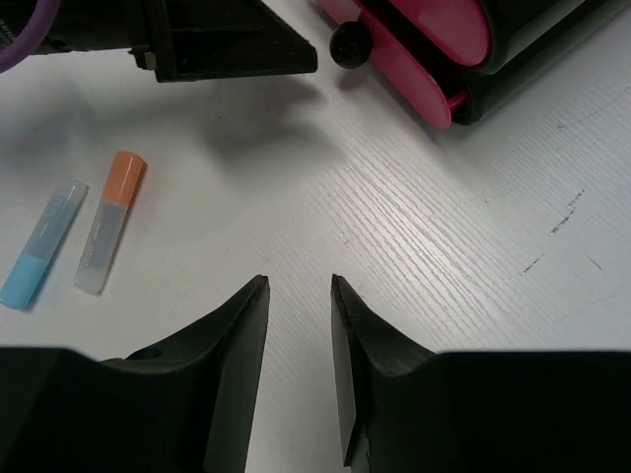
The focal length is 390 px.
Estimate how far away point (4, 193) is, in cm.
35.6
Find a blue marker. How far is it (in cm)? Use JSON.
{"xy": [21, 286], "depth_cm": 31.4}
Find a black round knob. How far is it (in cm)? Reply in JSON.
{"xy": [351, 41], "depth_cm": 26.3}
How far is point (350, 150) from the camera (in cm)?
29.4
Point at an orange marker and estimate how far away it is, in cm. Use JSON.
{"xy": [128, 165], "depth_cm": 31.4}
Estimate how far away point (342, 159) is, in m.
0.294
